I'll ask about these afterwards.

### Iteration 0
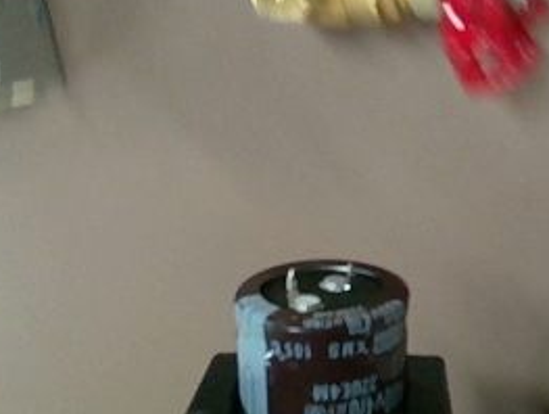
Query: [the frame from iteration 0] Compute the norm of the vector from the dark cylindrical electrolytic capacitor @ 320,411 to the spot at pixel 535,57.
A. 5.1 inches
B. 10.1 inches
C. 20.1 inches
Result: A

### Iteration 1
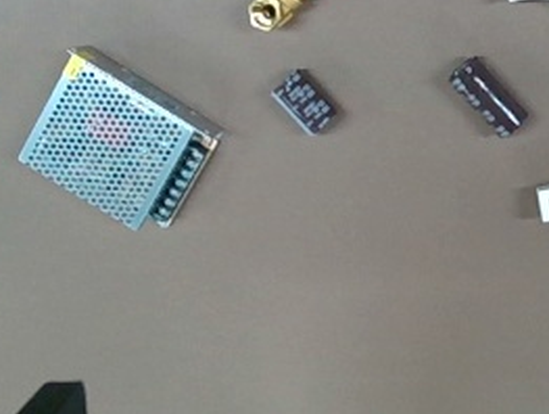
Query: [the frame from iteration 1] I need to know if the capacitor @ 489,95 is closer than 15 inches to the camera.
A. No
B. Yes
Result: A
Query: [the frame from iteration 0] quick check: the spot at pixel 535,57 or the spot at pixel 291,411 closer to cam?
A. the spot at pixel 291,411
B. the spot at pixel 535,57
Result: A
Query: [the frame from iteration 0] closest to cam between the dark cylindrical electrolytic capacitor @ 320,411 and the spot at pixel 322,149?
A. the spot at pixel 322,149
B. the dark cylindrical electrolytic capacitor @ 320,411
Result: B
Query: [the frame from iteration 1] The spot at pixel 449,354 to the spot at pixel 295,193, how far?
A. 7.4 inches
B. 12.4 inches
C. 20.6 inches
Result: A
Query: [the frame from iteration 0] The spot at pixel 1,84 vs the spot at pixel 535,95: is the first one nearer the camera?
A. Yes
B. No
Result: B
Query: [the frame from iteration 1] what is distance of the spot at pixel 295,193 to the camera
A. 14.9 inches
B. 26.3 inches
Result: B
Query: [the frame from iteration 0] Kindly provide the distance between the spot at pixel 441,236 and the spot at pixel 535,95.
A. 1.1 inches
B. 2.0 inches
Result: B
